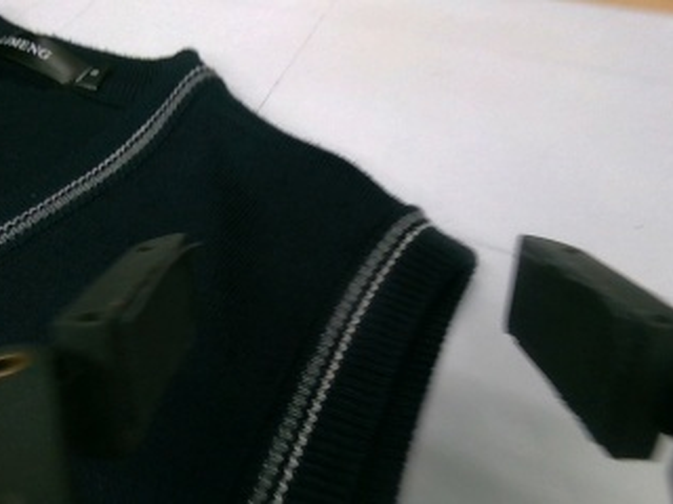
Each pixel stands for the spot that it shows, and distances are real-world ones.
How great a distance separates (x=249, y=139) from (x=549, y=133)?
0.365ft

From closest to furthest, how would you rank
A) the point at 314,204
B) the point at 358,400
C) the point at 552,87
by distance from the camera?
the point at 358,400 < the point at 314,204 < the point at 552,87

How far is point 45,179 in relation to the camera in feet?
0.52

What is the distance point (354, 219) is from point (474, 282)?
0.04m

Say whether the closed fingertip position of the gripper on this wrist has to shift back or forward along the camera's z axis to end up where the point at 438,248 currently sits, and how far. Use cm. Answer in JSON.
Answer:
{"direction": "forward", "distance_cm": 2.8}

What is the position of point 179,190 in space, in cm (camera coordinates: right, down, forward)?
(-5.5, -2.2, 15.6)

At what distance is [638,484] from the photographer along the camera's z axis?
4.41 inches

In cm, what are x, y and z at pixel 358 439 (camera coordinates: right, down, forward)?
(0.5, 4.6, 11.3)

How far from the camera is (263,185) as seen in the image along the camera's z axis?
0.15 metres

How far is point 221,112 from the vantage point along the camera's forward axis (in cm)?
17.5

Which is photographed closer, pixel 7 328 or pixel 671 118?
pixel 7 328

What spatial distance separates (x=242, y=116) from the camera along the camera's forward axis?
173 millimetres

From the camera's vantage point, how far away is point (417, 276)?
136 mm

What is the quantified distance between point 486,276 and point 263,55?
0.441ft

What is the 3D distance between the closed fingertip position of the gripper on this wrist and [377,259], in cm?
2.4

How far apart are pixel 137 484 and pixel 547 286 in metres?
0.09

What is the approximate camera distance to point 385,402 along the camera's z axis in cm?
11.9

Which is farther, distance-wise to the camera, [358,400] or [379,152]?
[379,152]

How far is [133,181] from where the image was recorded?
6.25 inches

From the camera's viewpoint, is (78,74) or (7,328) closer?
(7,328)

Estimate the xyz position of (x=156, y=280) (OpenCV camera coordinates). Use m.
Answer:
(-0.032, 0.005, 0.079)

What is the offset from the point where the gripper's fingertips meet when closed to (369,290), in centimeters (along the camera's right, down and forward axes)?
(0.6, 0.5, 1.8)

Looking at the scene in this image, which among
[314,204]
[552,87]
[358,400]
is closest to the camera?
[358,400]

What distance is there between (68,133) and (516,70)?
18.2 cm

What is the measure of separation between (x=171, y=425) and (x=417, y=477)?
0.197ft

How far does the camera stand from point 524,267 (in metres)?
0.09

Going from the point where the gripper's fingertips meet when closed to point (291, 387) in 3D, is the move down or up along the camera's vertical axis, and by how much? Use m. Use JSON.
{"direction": "down", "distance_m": 0.027}
